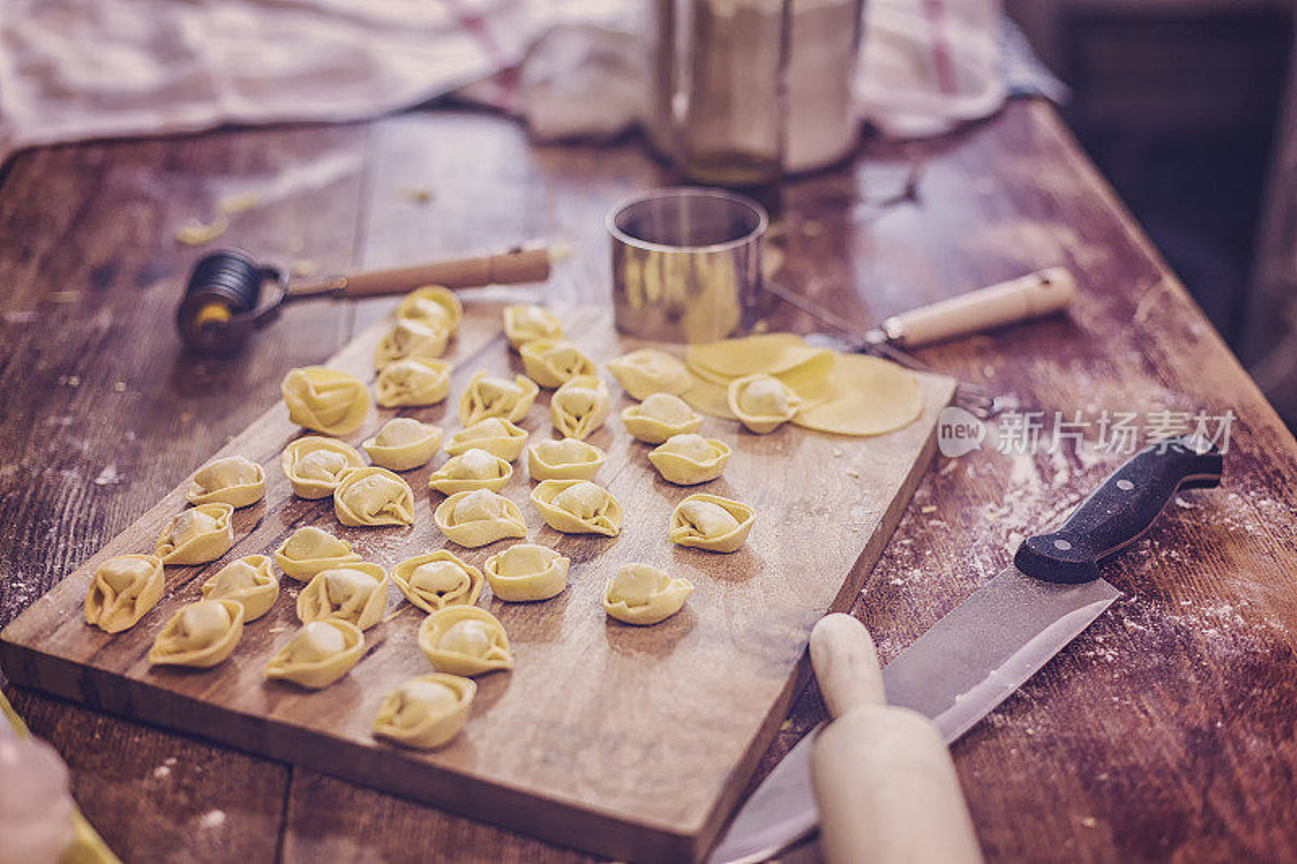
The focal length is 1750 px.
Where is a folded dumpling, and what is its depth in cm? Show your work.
Location: (425, 710)
Opposite edges: (375, 733), (475, 689)
Size in pixels = √((475 - 375)² + (733 - 689)²) = 109 px
True size ≈ 4.2 cm
Distance = focal length × true size / size in pixels = 1750 × 4.2 / 109 = 67.4 cm
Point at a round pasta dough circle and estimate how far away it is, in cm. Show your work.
Location: (864, 399)
Opposite edges: (793, 419), (918, 386)
Size in pixels = √((918 - 793)² + (419 - 386)²) = 129 px
True size ≈ 6.3 cm
Distance = focal length × true size / size in pixels = 1750 × 6.3 / 129 = 85.5 cm
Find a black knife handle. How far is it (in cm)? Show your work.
Location: (1119, 509)
Opposite edges: (1027, 574), (1213, 444)
Size in pixels = √((1213 - 1027)² + (574 - 444)²) = 227 px
True size ≈ 10.1 cm
Distance = focal length × true size / size in pixels = 1750 × 10.1 / 227 = 77.9 cm
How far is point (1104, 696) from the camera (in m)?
0.714
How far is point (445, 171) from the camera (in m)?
1.186
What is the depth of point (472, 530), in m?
0.751
